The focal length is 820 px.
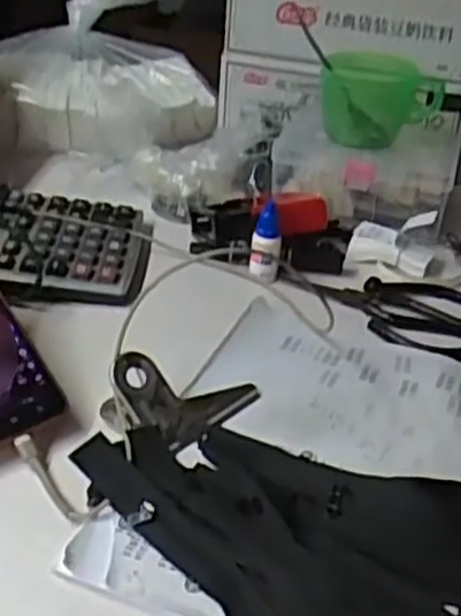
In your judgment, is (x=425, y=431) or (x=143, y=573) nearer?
(x=143, y=573)

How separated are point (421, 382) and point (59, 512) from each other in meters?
0.279

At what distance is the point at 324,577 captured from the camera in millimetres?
423

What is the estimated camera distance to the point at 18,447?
0.516 meters

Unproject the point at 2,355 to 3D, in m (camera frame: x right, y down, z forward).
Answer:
(-0.150, 0.031, 0.548)

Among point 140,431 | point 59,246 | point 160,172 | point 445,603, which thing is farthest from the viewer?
point 160,172

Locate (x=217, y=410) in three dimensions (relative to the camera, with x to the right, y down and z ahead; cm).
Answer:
(-0.8, 6.9, 54.9)

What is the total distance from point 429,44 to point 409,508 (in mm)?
571

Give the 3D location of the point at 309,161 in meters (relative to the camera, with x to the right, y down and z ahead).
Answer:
(0.077, -0.142, 0.806)

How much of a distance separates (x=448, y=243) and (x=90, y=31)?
473 mm

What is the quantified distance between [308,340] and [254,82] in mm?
397

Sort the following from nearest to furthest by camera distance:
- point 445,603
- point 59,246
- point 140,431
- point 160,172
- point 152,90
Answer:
point 445,603 → point 140,431 → point 59,246 → point 160,172 → point 152,90

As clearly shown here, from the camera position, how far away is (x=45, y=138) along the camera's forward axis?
0.919 metres

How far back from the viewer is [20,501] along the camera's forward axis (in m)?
0.493

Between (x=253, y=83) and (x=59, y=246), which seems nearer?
(x=59, y=246)

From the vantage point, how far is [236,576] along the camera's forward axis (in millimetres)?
432

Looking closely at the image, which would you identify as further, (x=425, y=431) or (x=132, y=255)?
(x=132, y=255)

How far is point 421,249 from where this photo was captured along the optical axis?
0.766 meters

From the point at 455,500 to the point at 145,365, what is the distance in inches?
8.39

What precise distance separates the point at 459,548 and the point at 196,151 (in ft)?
1.714

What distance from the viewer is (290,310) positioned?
674 millimetres

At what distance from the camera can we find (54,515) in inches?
18.93

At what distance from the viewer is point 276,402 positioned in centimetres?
57.3
